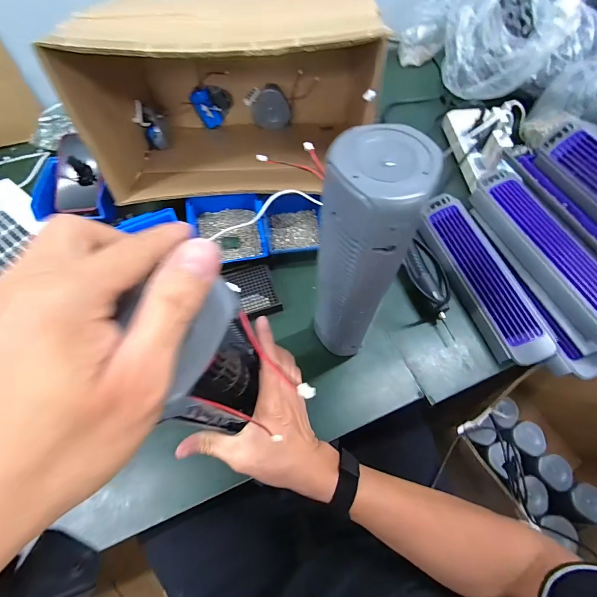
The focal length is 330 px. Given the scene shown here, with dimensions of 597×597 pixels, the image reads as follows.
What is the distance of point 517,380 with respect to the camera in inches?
24.59

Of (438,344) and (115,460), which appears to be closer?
(115,460)

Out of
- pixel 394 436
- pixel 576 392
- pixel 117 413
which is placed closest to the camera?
pixel 117 413

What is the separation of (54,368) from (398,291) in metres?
0.492

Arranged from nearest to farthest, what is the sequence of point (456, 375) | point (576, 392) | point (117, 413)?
point (117, 413) < point (456, 375) < point (576, 392)

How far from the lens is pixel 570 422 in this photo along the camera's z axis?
1.130m

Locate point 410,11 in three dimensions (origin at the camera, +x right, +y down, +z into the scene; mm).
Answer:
(271, -691, 788)

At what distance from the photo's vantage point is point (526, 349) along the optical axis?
0.461 metres

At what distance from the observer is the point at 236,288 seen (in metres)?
0.517

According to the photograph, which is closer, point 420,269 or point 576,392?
point 420,269

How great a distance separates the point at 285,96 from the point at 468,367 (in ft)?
2.018

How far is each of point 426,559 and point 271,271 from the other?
1.345 feet

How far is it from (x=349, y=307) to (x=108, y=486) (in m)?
0.383

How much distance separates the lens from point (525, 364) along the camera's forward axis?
457mm

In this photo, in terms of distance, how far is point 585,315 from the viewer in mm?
444

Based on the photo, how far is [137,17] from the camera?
41.6 cm

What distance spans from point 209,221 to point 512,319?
50.6cm

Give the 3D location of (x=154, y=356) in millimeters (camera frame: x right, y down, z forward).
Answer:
(-59, 24, 134)

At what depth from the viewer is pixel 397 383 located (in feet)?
1.549

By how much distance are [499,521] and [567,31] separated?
838 mm

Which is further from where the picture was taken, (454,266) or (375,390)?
(454,266)

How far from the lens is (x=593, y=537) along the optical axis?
0.722 meters

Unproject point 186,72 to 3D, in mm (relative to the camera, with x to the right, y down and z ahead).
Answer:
(-219, -443, 641)
